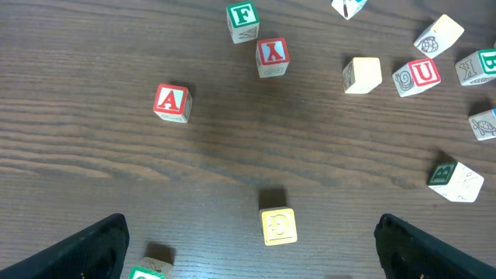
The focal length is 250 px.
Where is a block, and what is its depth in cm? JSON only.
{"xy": [439, 36], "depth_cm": 28.1}
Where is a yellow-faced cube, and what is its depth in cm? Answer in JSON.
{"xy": [276, 217], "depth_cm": 23.2}
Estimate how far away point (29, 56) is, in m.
0.28
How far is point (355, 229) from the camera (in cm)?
26.4
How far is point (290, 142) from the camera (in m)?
0.28
